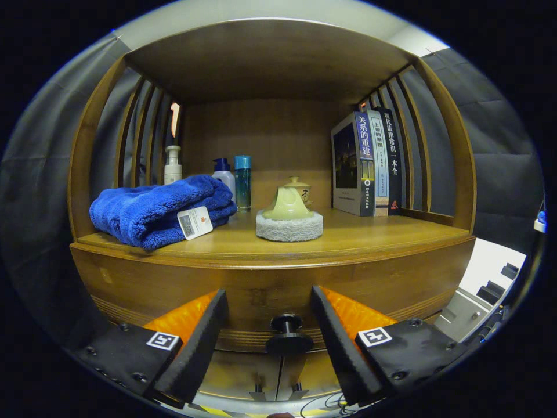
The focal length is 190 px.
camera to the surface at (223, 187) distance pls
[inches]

About 10.5 inches

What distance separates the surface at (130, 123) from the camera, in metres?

About 0.237 metres

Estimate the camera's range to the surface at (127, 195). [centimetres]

About 17.1 centimetres

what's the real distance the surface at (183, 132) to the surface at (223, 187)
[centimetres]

About 36.4 centimetres

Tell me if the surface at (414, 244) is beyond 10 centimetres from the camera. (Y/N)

Y

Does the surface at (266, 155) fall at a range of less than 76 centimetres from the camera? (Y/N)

Y

